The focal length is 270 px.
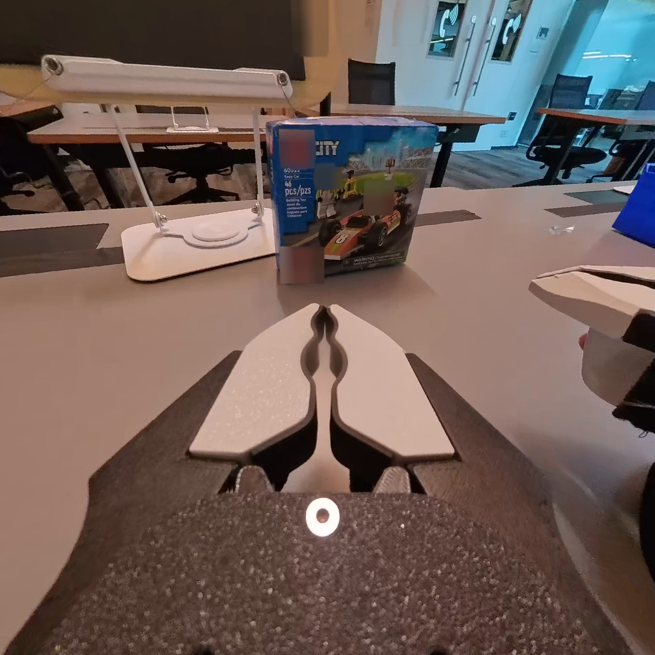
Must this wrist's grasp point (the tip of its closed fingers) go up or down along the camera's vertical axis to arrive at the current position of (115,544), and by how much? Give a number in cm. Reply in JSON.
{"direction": "down", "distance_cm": 4.7}

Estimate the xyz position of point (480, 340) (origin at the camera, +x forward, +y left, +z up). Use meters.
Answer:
(0.254, -0.141, -0.012)

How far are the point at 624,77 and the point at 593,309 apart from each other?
7.002m

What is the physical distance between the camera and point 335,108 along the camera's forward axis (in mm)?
1640

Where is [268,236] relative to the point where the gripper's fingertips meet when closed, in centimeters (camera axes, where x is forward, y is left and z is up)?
(25.0, 8.3, 12.1)

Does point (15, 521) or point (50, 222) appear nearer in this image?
point (15, 521)

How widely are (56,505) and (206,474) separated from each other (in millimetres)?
159

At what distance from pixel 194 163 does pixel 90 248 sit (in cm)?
135.1

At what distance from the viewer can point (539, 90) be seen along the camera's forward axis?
15.470 ft

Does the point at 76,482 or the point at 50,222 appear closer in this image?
the point at 76,482

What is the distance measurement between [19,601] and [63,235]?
1.382 ft

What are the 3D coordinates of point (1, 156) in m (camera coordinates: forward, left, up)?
(1.171, 1.390, 0.729)

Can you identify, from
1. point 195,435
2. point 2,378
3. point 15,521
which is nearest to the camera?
point 195,435

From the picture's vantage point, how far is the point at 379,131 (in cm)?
24.7

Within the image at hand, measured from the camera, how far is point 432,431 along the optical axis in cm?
6.9

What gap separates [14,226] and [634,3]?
7218 millimetres

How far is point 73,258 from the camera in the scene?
0.333 m

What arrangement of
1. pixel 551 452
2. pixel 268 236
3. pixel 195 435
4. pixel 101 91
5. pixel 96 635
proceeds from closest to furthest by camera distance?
pixel 96 635 → pixel 195 435 → pixel 551 452 → pixel 101 91 → pixel 268 236

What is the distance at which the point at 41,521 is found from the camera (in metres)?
0.140

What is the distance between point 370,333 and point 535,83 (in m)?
7.039

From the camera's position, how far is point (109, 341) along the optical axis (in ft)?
0.770

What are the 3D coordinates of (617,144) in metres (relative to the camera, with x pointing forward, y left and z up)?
(2.986, -3.152, 1.985)

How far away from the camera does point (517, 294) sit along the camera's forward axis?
1.027 ft

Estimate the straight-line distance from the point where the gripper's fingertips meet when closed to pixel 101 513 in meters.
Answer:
0.110

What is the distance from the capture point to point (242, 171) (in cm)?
330.2

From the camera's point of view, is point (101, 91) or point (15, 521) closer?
point (15, 521)

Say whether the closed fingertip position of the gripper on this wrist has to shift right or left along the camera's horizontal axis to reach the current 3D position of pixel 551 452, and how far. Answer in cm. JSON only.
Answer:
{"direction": "right", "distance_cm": 14.6}
